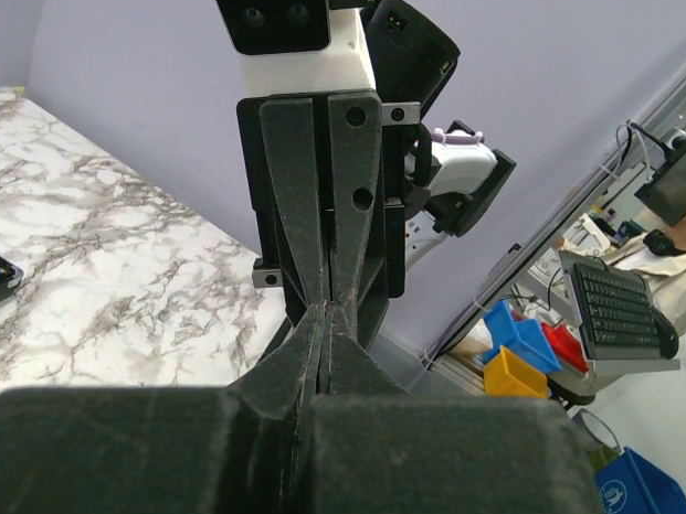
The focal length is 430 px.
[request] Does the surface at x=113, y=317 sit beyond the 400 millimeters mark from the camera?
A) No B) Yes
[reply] B) Yes
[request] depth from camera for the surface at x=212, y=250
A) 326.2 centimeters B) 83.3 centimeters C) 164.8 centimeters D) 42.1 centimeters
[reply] B) 83.3 centimeters
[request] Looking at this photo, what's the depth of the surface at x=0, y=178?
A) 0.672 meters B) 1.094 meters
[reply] A) 0.672 meters
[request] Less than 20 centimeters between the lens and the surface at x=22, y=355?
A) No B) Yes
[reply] A) No
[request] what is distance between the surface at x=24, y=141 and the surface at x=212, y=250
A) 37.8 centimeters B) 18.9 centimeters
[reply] A) 37.8 centimeters
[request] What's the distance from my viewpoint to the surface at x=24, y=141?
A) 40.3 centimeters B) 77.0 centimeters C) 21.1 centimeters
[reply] B) 77.0 centimeters
